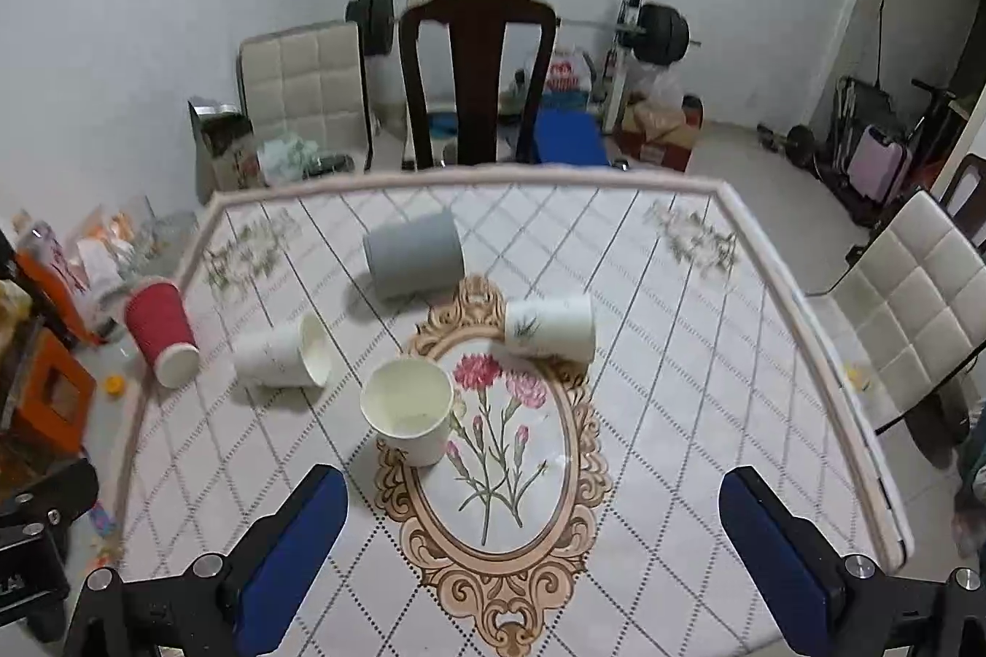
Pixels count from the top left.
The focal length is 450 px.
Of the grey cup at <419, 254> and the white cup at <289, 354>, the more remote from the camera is the grey cup.
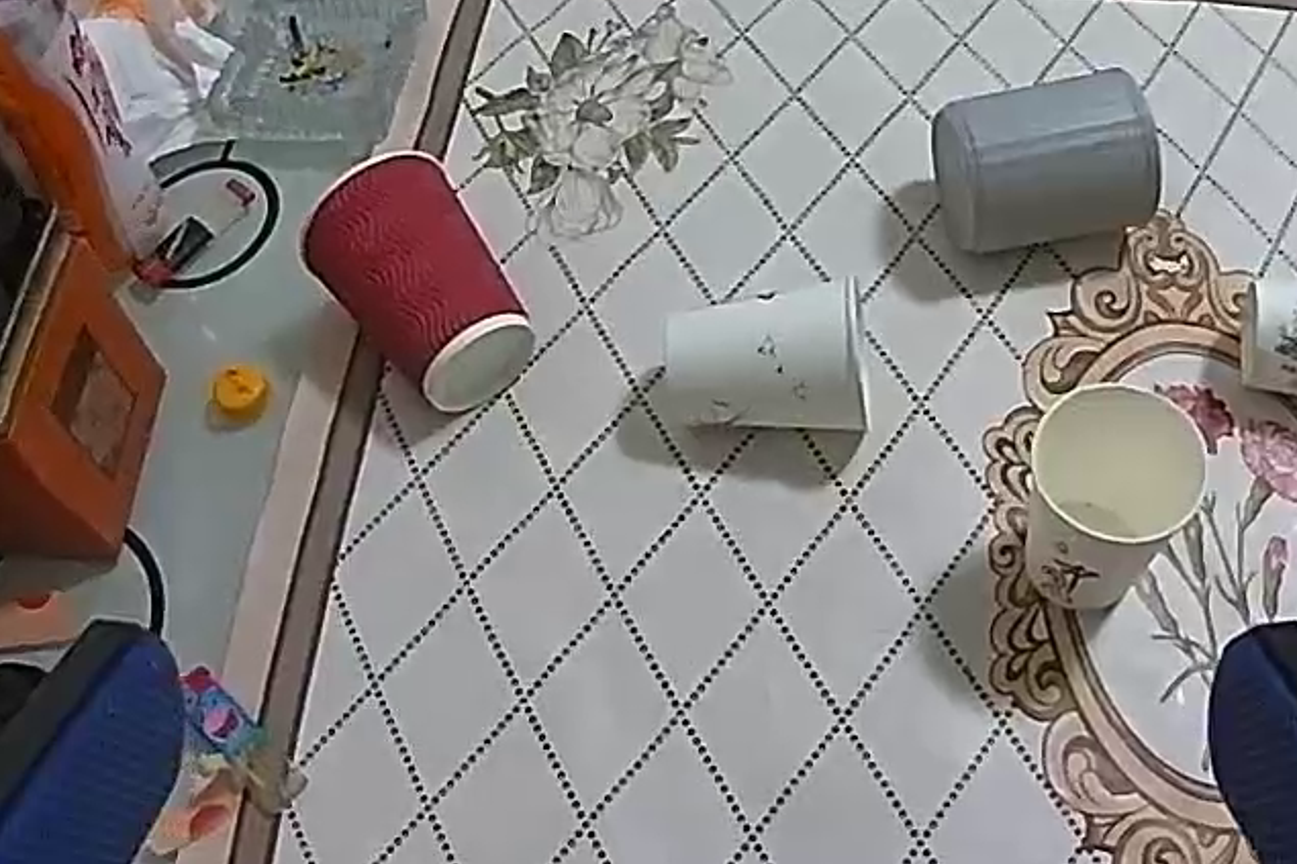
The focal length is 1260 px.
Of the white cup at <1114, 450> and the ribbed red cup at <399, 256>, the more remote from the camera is the ribbed red cup.
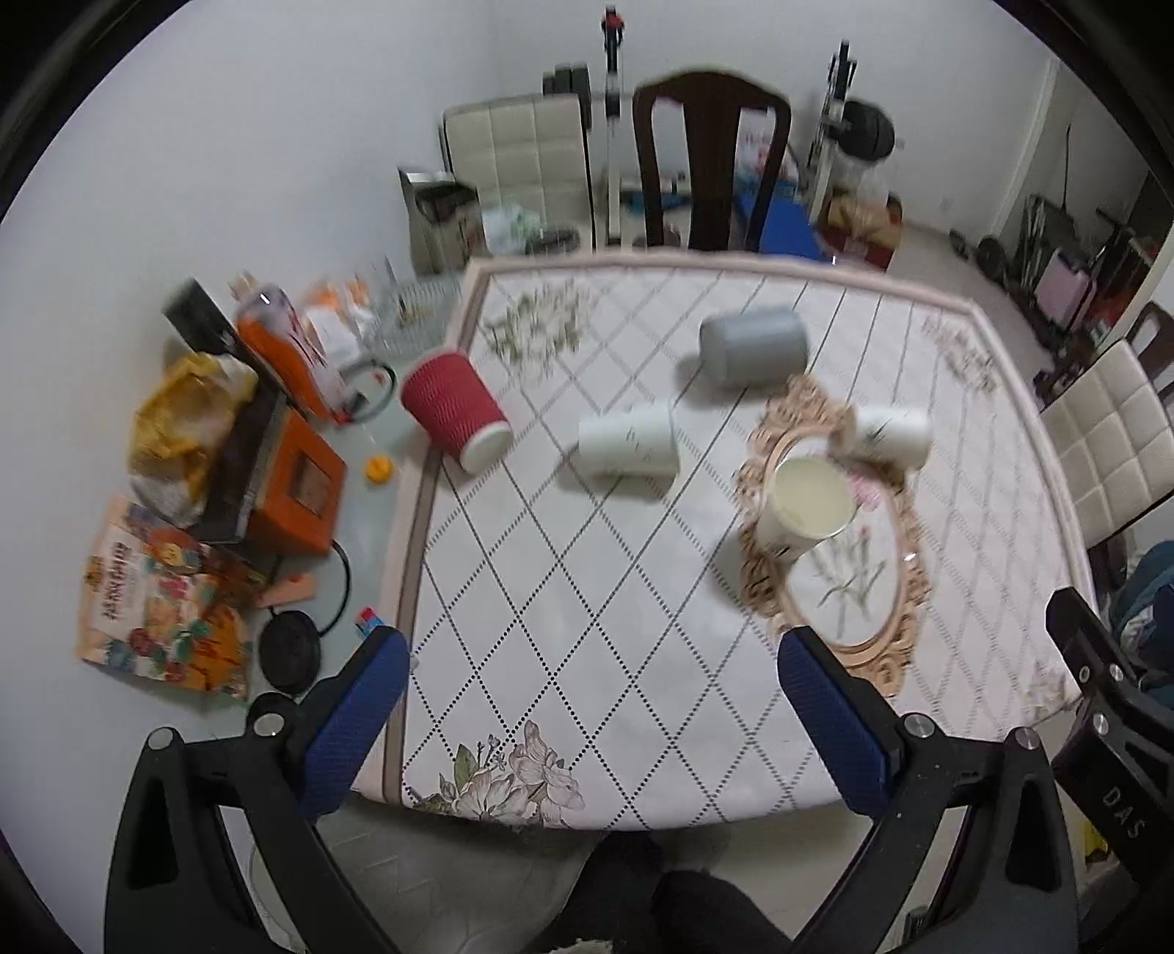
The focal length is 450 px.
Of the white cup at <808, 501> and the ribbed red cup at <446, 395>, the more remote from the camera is the ribbed red cup.
